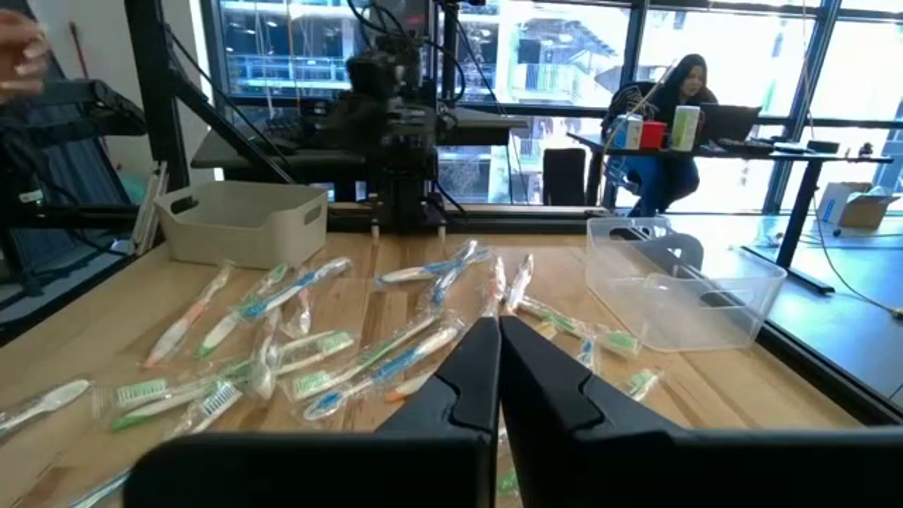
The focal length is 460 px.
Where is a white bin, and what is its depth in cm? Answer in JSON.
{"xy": [687, 312], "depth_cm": 42.8}
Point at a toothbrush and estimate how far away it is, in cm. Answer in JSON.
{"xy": [64, 394], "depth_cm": 34.3}
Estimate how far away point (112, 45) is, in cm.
304.0
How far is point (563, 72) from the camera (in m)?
3.63
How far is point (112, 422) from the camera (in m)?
0.32
